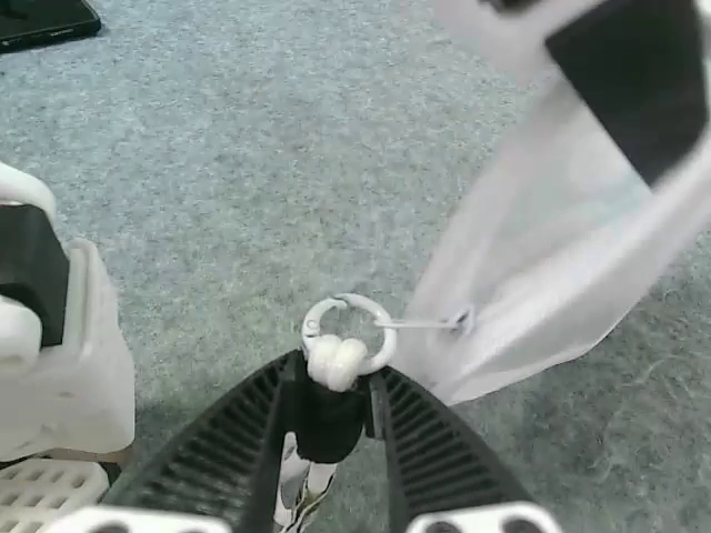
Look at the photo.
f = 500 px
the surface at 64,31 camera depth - 39 cm.
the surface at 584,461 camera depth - 24 cm.
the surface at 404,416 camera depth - 10 cm.
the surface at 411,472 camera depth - 9 cm.
